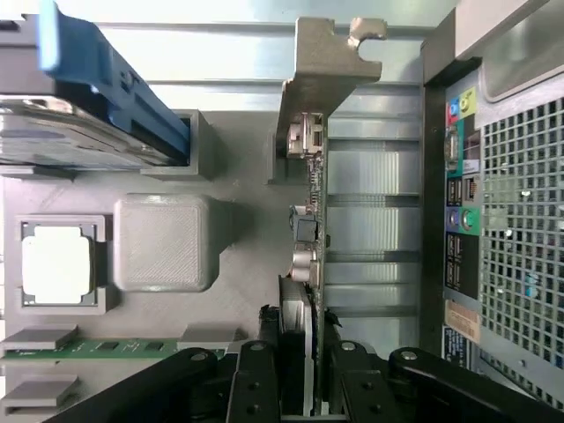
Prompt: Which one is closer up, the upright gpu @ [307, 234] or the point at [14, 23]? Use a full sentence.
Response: Looking at the upright gpu @ [307, 234] and the point at [14, 23], what sits nearer the lens is the point at [14, 23].

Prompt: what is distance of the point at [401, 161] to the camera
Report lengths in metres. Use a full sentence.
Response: The point at [401, 161] is at a depth of 0.247m.

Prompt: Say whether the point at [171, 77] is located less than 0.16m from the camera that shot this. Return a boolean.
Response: False

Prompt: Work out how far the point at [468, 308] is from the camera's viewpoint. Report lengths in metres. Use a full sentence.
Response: The distance between the lens and the point at [468, 308] is 0.205m.

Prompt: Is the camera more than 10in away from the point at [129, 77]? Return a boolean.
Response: False

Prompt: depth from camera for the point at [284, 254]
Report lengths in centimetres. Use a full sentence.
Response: Looking through the camera, the point at [284, 254] is about 24.1cm away.

